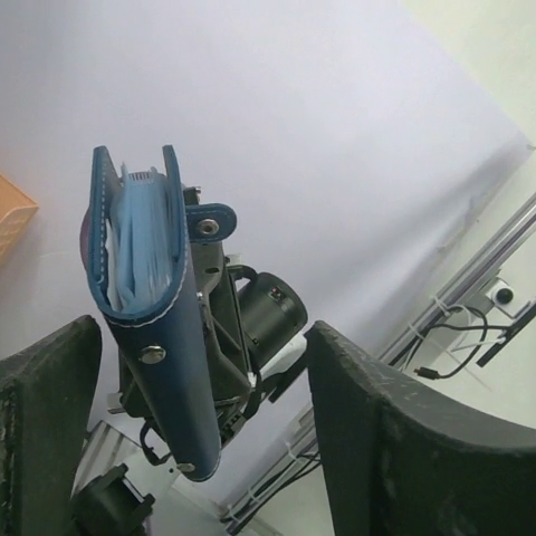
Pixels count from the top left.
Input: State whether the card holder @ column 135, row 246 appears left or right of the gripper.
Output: left
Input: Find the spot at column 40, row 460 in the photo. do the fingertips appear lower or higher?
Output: higher
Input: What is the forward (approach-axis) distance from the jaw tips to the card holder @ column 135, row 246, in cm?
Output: about 0.6 centimetres
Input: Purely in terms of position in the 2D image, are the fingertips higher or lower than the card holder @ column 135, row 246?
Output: lower
